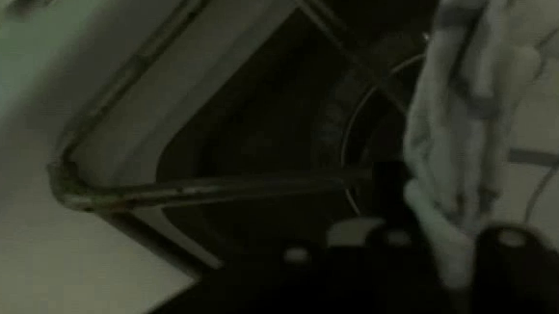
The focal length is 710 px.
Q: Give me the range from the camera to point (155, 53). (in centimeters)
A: 25.3 cm
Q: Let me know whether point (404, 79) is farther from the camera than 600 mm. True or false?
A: False
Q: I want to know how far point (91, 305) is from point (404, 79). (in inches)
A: 6.3 in
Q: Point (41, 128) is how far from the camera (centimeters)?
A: 25.6 cm
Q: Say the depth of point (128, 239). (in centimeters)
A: 28.3 cm
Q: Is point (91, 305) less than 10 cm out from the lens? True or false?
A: False
